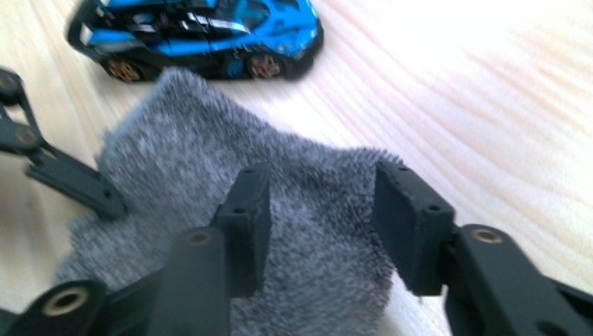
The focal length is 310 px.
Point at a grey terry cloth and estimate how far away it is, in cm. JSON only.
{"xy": [182, 146], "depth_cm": 13.3}
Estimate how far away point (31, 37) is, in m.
0.233
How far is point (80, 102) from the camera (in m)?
0.197
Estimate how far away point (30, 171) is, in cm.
11.9
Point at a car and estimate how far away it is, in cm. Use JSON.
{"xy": [230, 38], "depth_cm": 17.3}
